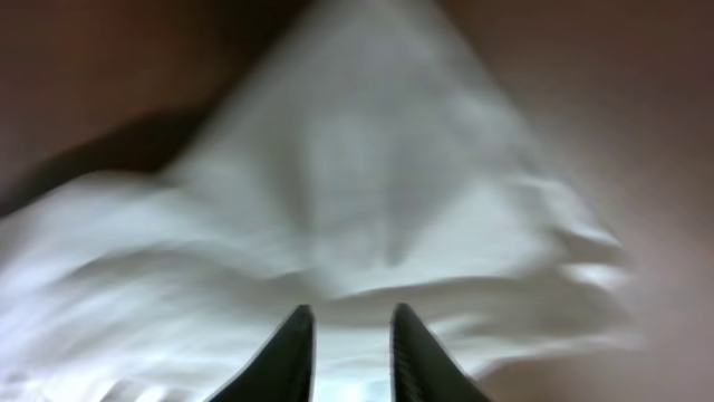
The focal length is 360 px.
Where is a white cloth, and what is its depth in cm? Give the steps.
Position in the image: (360, 197)
Opposite edges: (38, 201), (578, 201)
Span in the image = 578 - 38 = 540 px
Actual span ≈ 21.1 cm
Distance from the camera = focal length * actual span / span in the image = 360 * 21.1 / 540 = 14.1 cm
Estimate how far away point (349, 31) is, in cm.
10.5
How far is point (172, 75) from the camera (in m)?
0.12
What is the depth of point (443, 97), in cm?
11.3
